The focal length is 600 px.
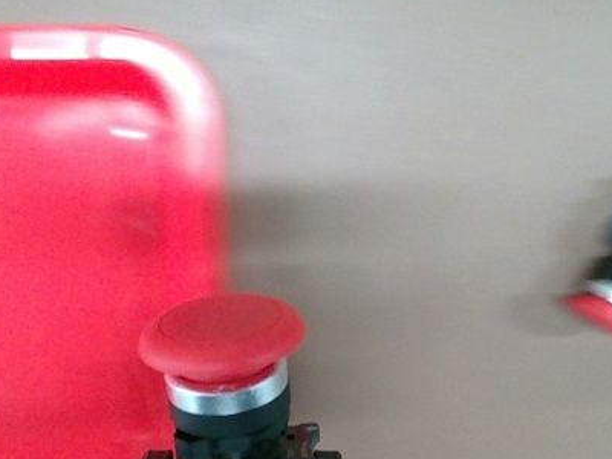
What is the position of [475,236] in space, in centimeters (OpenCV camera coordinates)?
(8.3, 0.4, 29.5)

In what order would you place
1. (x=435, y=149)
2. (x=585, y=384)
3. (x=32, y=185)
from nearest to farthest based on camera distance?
(x=32, y=185)
(x=435, y=149)
(x=585, y=384)

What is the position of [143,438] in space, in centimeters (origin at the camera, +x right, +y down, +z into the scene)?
(-8.1, 10.4, 28.5)

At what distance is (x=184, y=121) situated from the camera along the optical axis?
25.6cm

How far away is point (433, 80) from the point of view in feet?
0.92

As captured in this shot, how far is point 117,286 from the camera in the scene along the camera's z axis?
272mm

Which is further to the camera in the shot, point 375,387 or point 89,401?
point 375,387

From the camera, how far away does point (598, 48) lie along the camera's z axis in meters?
0.29

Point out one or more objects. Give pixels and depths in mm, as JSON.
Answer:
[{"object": "red button", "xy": [224, 343], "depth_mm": 135}]

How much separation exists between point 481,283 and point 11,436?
0.24 metres

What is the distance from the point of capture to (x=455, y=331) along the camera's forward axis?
302 millimetres

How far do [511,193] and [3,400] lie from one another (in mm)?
265

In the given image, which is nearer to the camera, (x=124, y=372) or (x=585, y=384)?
(x=124, y=372)

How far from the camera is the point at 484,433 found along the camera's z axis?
1.028 feet

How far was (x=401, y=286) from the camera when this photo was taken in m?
0.29

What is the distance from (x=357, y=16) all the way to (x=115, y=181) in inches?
5.17

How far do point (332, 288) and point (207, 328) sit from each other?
0.15m

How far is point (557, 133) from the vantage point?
0.29 m
